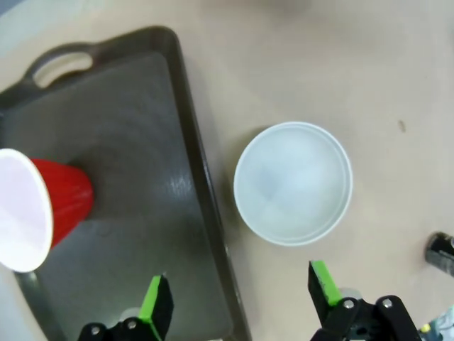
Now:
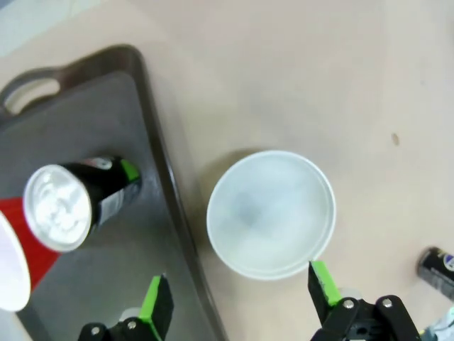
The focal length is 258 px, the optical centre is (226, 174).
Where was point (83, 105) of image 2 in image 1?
[115, 80]
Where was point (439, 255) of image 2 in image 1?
[446, 238]
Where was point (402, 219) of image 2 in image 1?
[410, 202]
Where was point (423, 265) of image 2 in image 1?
[431, 249]
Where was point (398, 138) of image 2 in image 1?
[404, 126]
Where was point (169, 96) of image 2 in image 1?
[199, 76]
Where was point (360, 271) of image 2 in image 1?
[372, 252]
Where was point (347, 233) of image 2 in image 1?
[360, 211]
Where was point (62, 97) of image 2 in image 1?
[92, 73]
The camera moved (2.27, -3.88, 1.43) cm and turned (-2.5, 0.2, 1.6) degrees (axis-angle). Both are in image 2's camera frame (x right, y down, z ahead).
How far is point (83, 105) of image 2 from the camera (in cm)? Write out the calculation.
Same point in image 1: (115, 80)
Lens distortion: too large to triangulate
Depth ≈ 23.2 cm
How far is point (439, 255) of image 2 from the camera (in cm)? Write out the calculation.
Same point in image 1: (446, 238)
Lens distortion: too large to triangulate
Depth ≈ 25.2 cm
